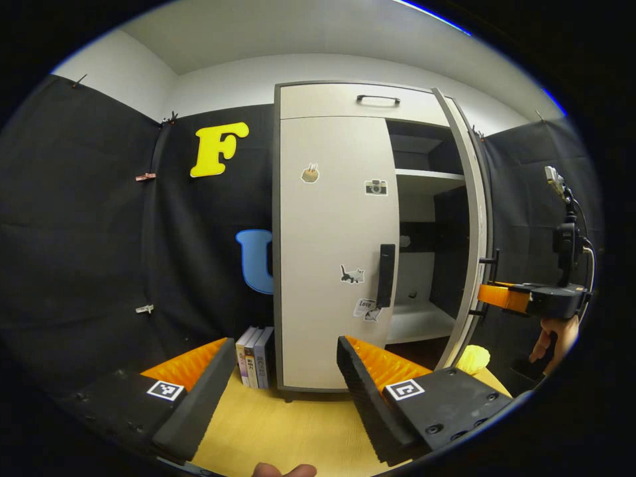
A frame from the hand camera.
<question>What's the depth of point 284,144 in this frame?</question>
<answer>I'd say 447 mm.</answer>
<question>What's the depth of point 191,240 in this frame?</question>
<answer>I'd say 837 mm.</answer>
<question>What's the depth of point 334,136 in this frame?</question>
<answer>I'd say 442 mm.</answer>
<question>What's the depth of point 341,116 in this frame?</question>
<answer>I'd say 440 mm.</answer>
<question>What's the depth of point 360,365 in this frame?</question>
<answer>I'd say 101 mm.</answer>
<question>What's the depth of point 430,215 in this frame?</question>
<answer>I'd say 741 mm.</answer>
